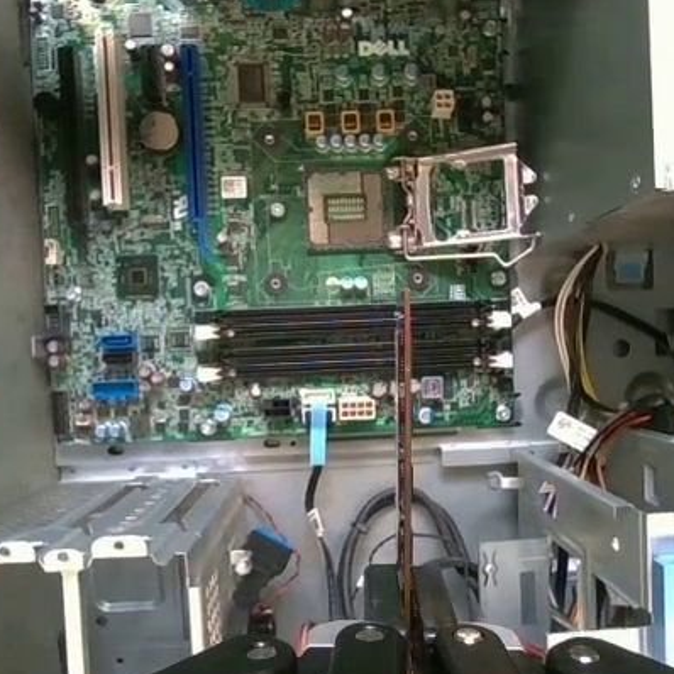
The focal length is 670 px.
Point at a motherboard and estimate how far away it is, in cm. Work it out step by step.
Pixel: (241, 122)
Opposite edges: (43, 207), (510, 197)
Span in pixels = √((510 − 43)² + (207 − 197)²) = 467 px
True span ≈ 24.4 cm
Distance from the camera = focal length × true span ÷ span in pixels = 670 × 24.4 ÷ 467 = 35.0 cm
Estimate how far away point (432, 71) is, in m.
0.352
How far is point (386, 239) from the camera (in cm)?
35.3
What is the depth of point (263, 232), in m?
0.352
